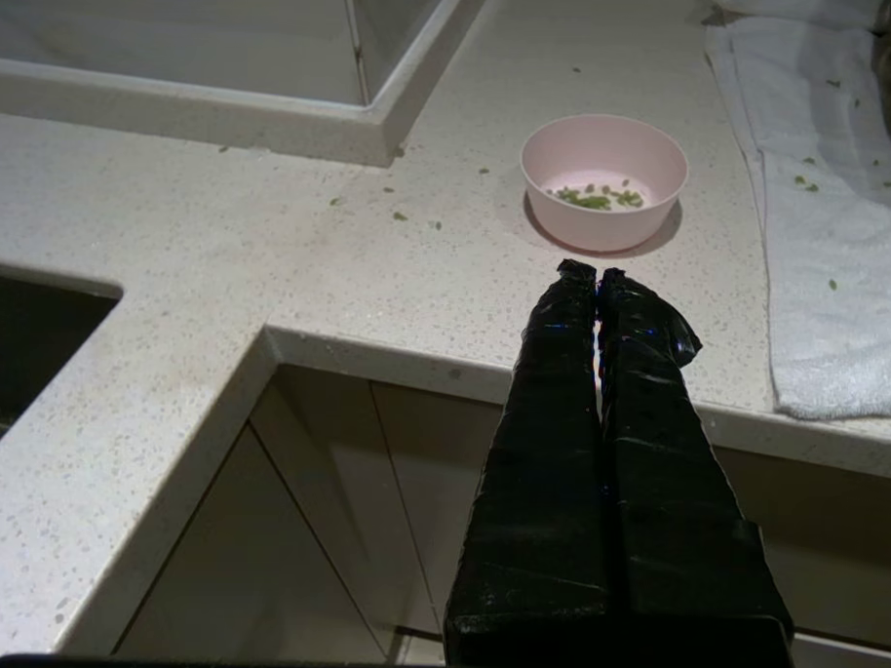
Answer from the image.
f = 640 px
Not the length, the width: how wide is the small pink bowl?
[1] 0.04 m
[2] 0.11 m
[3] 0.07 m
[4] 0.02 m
[2]
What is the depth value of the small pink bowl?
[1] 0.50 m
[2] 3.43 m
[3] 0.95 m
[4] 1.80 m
[1]
